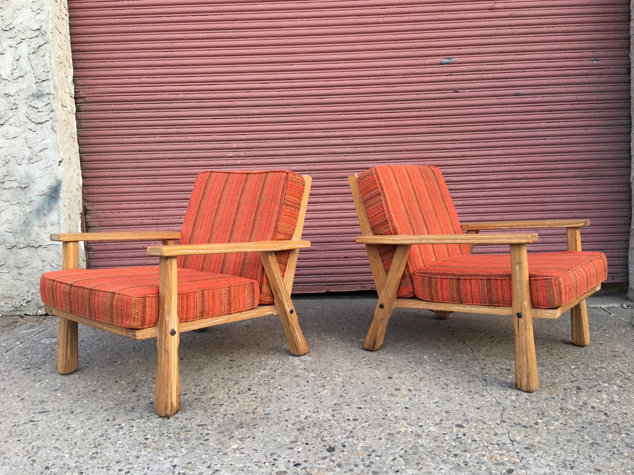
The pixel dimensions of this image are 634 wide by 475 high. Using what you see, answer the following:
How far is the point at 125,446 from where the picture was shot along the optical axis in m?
1.72

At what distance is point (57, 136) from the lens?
12.0ft

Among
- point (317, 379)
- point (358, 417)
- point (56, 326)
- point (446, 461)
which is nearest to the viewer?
point (446, 461)

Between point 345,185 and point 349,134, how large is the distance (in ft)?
1.36

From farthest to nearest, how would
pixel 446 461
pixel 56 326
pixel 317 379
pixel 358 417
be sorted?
pixel 56 326
pixel 317 379
pixel 358 417
pixel 446 461

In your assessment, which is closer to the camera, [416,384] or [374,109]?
[416,384]

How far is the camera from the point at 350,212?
4051 millimetres

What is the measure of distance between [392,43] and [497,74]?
88 centimetres

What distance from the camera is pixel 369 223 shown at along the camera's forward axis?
2.72m

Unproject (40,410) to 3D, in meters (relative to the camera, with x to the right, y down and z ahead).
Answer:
(-1.16, 0.72, 2.05)

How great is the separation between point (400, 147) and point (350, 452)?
2824 millimetres

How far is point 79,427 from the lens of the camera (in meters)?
1.88

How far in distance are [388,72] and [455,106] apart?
1.99 feet

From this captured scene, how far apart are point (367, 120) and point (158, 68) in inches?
69.0

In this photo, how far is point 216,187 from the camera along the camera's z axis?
303 cm

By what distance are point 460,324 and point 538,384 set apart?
1.08 metres

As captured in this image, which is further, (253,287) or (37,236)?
(37,236)

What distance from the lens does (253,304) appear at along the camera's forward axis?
7.93 ft

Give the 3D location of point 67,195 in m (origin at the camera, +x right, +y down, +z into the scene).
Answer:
(-1.91, -0.32, 3.74)

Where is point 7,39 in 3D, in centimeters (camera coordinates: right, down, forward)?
(-226, -145, 357)

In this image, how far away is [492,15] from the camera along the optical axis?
3906mm

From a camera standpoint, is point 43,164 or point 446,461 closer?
point 446,461

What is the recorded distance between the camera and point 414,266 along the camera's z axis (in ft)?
8.41
